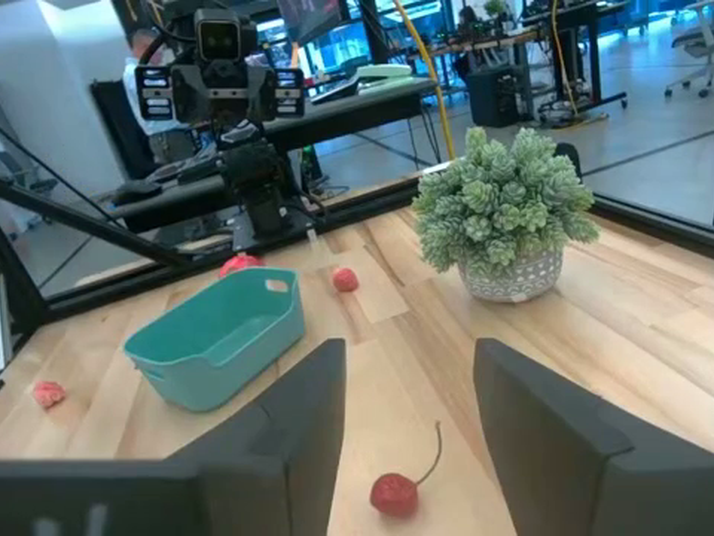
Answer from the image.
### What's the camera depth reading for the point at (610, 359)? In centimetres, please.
33.1

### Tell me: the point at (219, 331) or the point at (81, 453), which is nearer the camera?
point at (81, 453)

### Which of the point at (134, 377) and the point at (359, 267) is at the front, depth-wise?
point at (134, 377)

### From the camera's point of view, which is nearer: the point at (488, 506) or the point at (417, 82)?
point at (488, 506)

